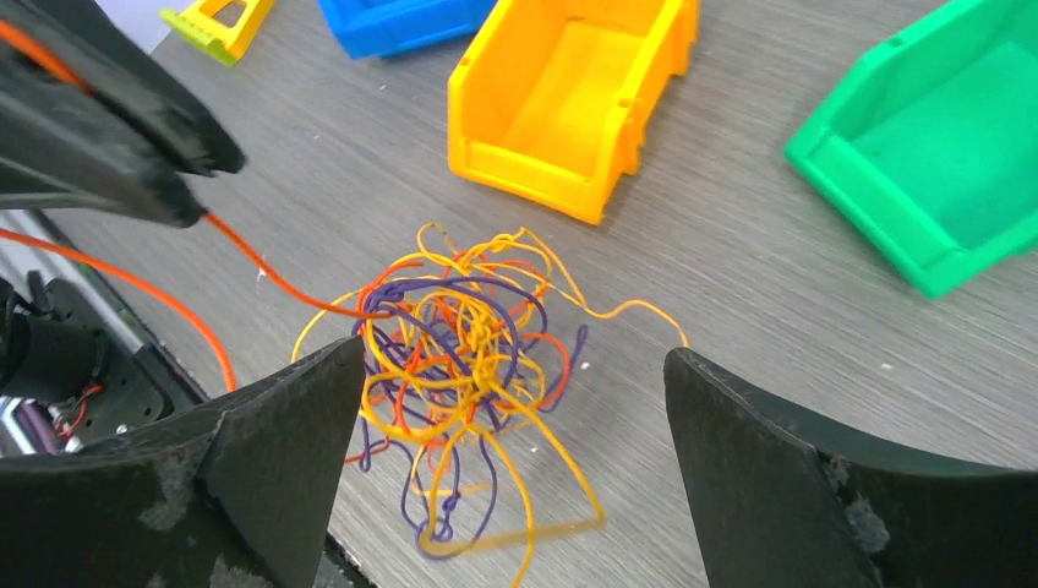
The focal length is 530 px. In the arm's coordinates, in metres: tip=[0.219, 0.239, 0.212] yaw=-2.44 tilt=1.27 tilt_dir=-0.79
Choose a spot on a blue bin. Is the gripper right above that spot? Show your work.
Blue bin: at (380, 27)
Where the gripper would land: (600, 437)
Offset right in the picture ≈ -0.154 m
Offset up in the picture ≈ 0.317 m
Picture right, in the arm's axes = (cos(yaw), sin(yaw)) = (cos(-2.44), sin(-2.44)) = (-0.764, -0.645)
Picture up, in the arm's axes = (-sin(yaw), cos(yaw)) = (0.645, -0.764)
Move = offset right × picture right + offset up × picture up = -0.154 × (-0.764, -0.645) + 0.317 × (0.645, -0.764) = (0.322, -0.143) m
Goal = tip + move = (0.219, 0.239) + (0.322, -0.143) = (0.541, 0.096) m
Distance to move = √(0.322² + (-0.143)²) = 0.352 m
Lined up (within 0.02 m)? 0.352 ≥ 0.02, so no
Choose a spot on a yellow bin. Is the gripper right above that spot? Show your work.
Yellow bin: at (571, 61)
Where the gripper would land: (600, 437)
Offset right in the picture ≈ -0.007 m
Offset up in the picture ≈ 0.289 m
Picture right, in the arm's axes = (cos(yaw), sin(yaw)) = (cos(-2.44), sin(-2.44)) = (-0.764, -0.645)
Picture up, in the arm's axes = (-sin(yaw), cos(yaw)) = (0.645, -0.764)
Move = offset right × picture right + offset up × picture up = -0.007 × (-0.764, -0.645) + 0.289 × (0.645, -0.764) = (0.192, -0.216) m
Goal = tip + move = (0.219, 0.239) + (0.192, -0.216) = (0.411, 0.023) m
Distance to move = √(0.192² + (-0.216)²) = 0.289 m
Lined up (within 0.02 m)? 0.289 ≥ 0.02, so no
